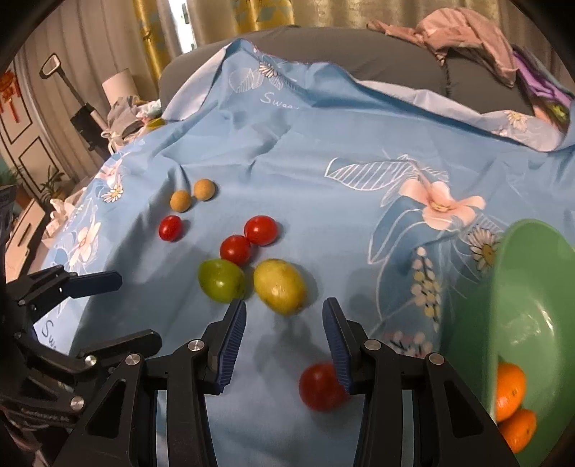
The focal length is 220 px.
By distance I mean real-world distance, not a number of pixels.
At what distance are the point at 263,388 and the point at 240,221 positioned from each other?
6.24 inches

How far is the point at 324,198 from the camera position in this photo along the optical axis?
219 millimetres

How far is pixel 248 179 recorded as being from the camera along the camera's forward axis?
0.797 feet

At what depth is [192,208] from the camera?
249mm

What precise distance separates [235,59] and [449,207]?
0.513 metres

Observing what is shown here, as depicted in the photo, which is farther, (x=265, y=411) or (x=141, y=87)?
(x=141, y=87)

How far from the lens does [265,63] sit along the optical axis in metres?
0.355

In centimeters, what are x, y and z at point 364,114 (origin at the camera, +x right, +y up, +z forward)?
(15.2, 25.8, 35.8)

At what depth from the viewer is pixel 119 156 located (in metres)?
0.396

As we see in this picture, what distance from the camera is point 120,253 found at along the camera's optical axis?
0.186m

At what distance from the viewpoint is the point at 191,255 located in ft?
0.677

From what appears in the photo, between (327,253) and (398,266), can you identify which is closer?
(398,266)

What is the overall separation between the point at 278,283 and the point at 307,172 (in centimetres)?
13.2

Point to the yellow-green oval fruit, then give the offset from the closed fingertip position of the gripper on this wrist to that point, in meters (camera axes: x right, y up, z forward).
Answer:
[280, 286], offset (-0.005, 0.010, 0.017)

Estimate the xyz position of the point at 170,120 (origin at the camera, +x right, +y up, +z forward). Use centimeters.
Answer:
(-33.2, 36.2, 49.6)

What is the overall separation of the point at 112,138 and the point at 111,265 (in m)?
0.611

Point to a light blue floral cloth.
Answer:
(323, 151)

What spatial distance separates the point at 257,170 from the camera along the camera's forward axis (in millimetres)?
236

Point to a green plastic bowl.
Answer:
(532, 287)

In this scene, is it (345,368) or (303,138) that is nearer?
(345,368)

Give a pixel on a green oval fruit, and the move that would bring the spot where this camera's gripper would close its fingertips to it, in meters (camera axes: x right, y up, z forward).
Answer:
(221, 280), offset (-0.048, 0.012, 0.026)
